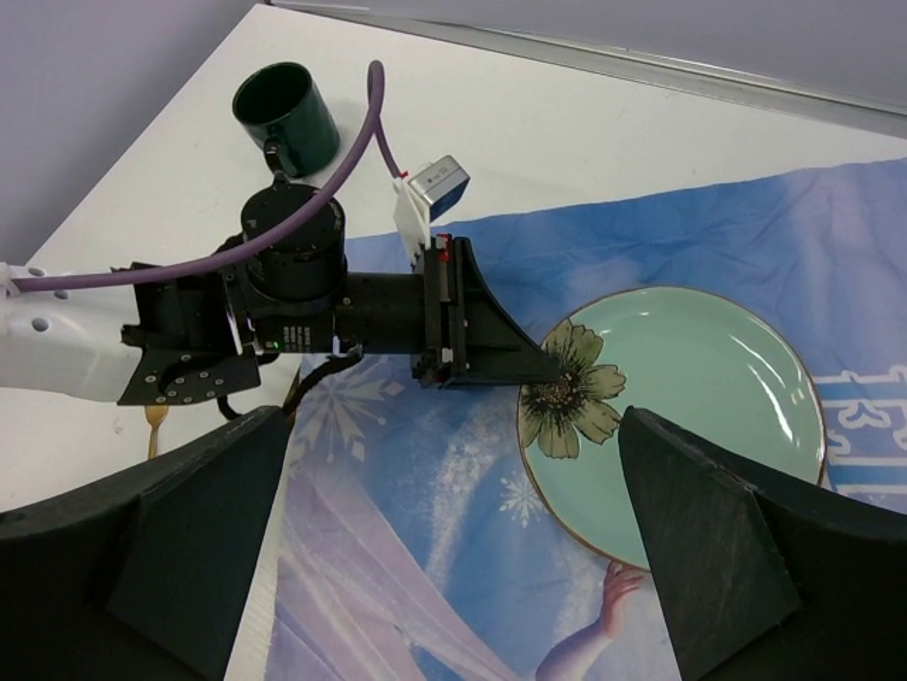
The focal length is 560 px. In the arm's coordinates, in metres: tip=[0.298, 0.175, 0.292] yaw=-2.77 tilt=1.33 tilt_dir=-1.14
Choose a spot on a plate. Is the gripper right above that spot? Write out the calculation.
Plate: at (695, 410)
Where the gripper would land: (540, 543)
Offset right in the picture ≈ 0.115 m
Offset up in the picture ≈ 0.083 m
Picture right, in the arm's axes = (cos(yaw), sin(yaw)) = (cos(-2.77), sin(-2.77)) = (-0.932, -0.363)
Picture up, in the arm's axes = (-sin(yaw), cos(yaw)) = (0.363, -0.932)
Move = offset right × picture right + offset up × picture up = 0.115 × (-0.932, -0.363) + 0.083 × (0.363, -0.932) = (-0.077, -0.119) m
Goal = tip + move = (0.298, 0.175) + (-0.077, -0.119) = (0.221, 0.056) m
Distance to move = √((-0.077)² + (-0.119)²) = 0.142 m
Lined up (within 0.02 m)? 0.142 ≥ 0.02, so no
